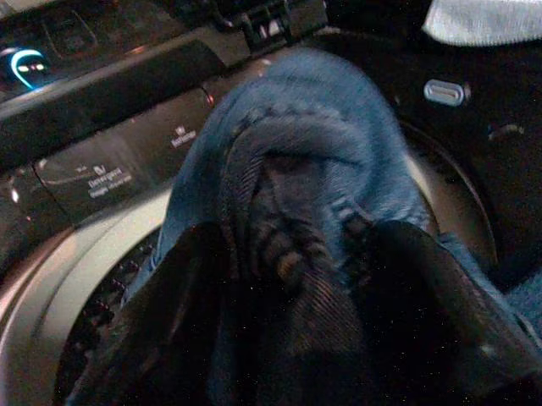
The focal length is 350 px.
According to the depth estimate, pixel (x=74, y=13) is 10.4 inches from the camera.
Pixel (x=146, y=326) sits 2.4 inches from the camera.
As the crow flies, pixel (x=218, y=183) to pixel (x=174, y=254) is 1.0 inches.
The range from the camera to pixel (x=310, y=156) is 3.8 inches.
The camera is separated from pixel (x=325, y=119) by 3.8 inches.
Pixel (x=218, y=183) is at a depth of 3.8 inches.
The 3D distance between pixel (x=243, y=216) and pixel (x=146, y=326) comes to 1.5 inches.
